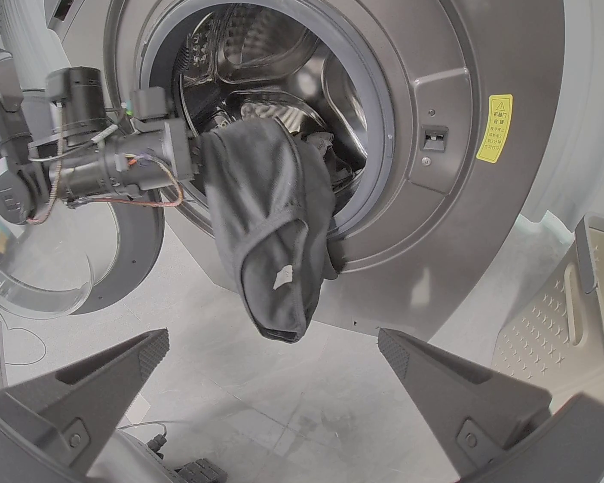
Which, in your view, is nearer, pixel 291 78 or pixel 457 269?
pixel 457 269

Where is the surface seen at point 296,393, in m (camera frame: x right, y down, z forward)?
(-0.003, 0.340, 0.450)

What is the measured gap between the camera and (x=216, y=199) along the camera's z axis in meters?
0.201

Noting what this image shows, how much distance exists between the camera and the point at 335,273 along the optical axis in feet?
1.108

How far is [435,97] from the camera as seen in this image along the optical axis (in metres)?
0.135

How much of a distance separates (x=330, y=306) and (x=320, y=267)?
0.198 meters

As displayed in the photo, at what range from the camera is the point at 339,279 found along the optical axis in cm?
36.2

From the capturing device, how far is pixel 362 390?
1.426 ft

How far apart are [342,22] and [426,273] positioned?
28.2 cm

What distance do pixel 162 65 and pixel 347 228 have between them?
0.998 feet

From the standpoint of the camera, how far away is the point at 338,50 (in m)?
0.130

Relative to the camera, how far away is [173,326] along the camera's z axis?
0.598 meters

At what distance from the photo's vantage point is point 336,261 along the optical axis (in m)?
0.339

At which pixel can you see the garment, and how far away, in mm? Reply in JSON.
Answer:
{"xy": [268, 208], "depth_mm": 218}

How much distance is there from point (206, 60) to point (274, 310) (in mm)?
564

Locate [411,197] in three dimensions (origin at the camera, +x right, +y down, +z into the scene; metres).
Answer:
(0.109, -0.041, 0.210)

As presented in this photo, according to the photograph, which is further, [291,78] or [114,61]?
[291,78]

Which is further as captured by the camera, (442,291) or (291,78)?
(291,78)
